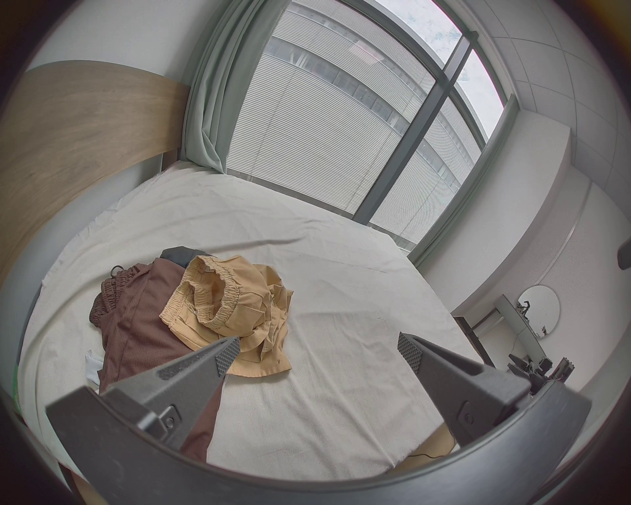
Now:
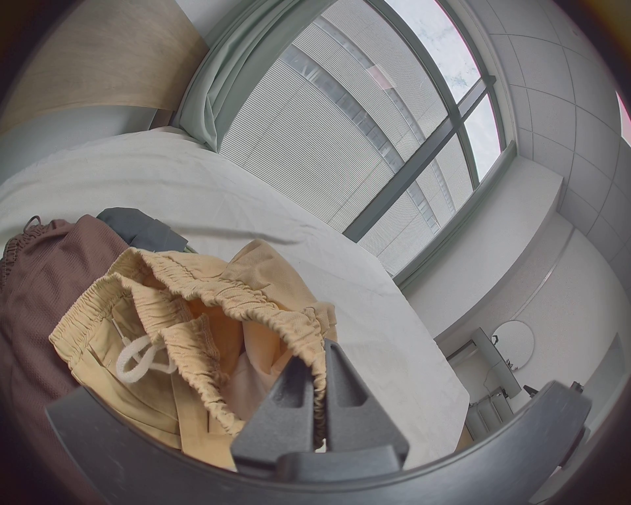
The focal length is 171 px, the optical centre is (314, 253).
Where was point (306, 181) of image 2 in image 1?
[307, 178]
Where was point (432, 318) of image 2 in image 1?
[455, 287]
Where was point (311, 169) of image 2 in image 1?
[309, 166]
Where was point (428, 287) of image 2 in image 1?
[446, 257]
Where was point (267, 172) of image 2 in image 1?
[270, 178]
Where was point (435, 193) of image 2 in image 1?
[439, 162]
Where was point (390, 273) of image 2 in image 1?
[407, 248]
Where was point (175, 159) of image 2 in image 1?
[192, 194]
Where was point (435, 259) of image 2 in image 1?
[451, 228]
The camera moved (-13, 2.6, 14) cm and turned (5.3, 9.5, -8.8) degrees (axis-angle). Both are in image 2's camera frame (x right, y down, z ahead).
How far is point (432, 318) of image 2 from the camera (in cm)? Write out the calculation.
Match in image 1: (455, 287)
Lens distortion: too large to triangulate
Estimated depth ≈ 167.1 cm
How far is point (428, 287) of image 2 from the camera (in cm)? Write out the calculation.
Match in image 1: (446, 257)
Lens distortion: too large to triangulate
Estimated depth ≈ 183.7 cm
